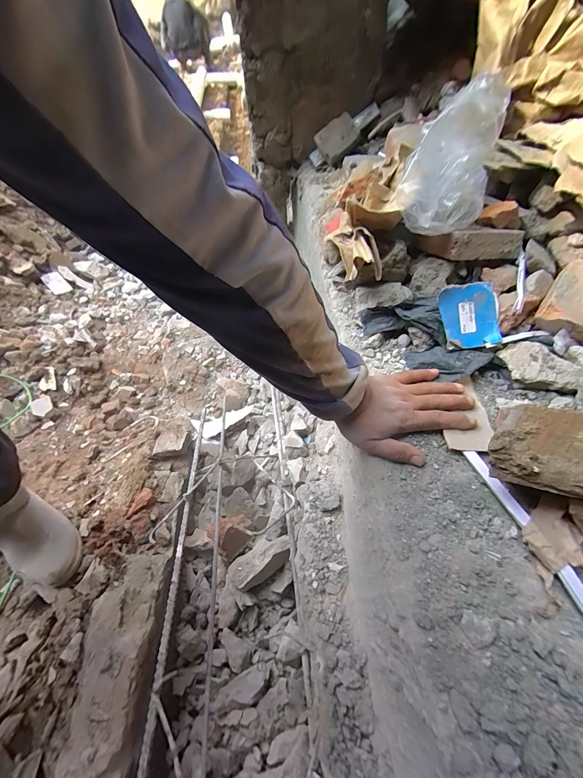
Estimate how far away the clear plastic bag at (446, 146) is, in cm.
41.7
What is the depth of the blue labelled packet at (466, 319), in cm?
44.0
